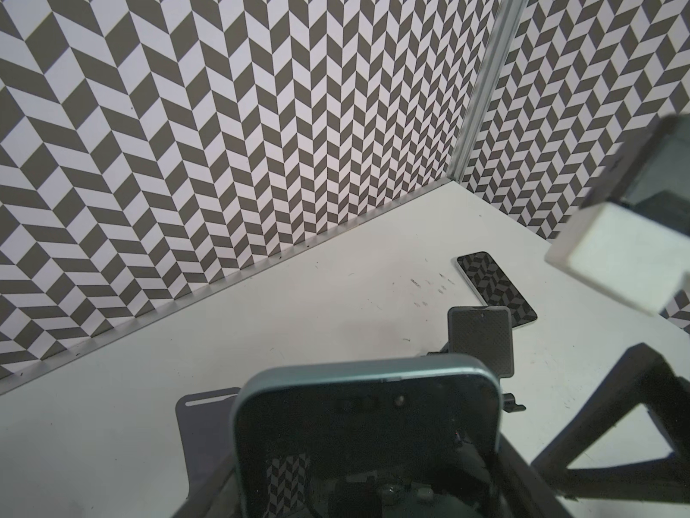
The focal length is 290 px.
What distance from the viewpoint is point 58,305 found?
337 mm

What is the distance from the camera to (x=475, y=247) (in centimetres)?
54.9

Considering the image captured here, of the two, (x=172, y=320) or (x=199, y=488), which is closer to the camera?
(x=199, y=488)

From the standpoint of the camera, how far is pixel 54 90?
0.830 ft

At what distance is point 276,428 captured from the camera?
78 mm

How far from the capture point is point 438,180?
73.3 centimetres

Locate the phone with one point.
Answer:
[364, 426]

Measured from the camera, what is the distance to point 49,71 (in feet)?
0.807

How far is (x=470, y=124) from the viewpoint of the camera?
2.193 feet

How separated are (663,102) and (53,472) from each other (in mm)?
886

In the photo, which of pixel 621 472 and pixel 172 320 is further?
pixel 172 320

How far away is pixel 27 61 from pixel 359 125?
36.9 centimetres

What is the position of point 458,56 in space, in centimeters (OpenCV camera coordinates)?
(20.7, -34.5, 54.2)

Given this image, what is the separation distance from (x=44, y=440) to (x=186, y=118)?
1.123 feet

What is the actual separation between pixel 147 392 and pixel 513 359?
404mm

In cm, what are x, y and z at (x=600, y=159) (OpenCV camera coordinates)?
(46.7, -17.0, 52.5)

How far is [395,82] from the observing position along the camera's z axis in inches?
19.00

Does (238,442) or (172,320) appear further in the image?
(172,320)
